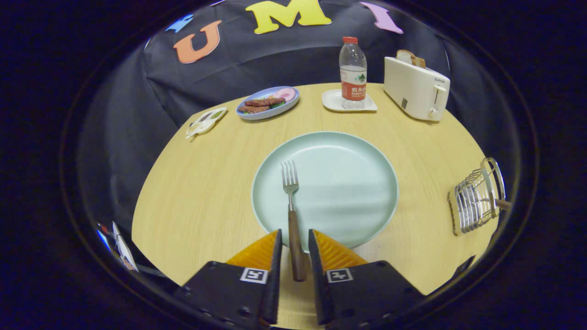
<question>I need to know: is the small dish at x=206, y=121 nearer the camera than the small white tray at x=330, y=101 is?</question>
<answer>Nope.</answer>
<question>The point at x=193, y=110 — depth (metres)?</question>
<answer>0.69 m.</answer>
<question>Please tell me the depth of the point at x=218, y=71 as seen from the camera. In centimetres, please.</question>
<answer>50 cm.</answer>
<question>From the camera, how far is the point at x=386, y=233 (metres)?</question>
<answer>0.15 m.</answer>
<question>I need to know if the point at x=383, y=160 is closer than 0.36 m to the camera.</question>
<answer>Yep.</answer>
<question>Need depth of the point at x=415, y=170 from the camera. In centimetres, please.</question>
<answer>20 cm.</answer>
